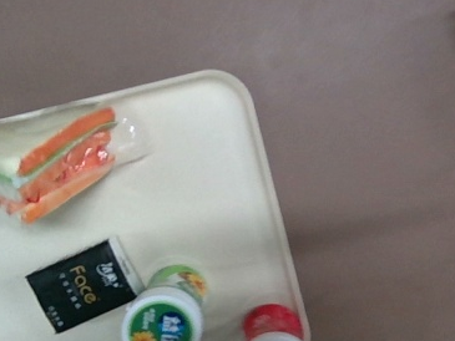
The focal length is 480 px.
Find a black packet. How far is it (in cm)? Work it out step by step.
Position in the image: (91, 281)
Endpoints: (39, 305), (131, 265)
Apparent size = √((131 - 39)² + (305 - 265)²) = 100 px
Real size ≈ 7.6 cm
Distance = focal length · real size / apparent size = 480 · 7.6 / 100 = 36.5 cm
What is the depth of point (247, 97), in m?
0.397
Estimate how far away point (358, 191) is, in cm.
41.9
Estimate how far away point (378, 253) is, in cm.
42.8
